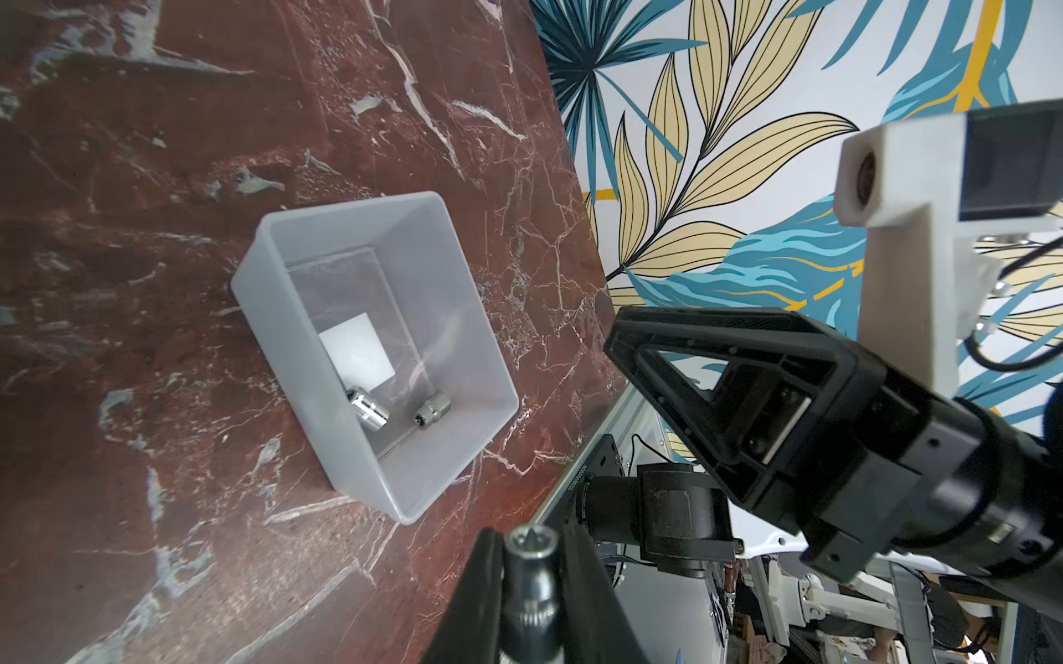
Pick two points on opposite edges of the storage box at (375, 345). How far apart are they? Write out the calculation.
True size ≈ 14.6 cm
Edges: (323, 206), (434, 499)
Size in the image = √((434 - 323)² + (499 - 206)²) = 313 px
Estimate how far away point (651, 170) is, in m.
0.584
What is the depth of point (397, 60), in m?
0.320
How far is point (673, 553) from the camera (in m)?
0.320
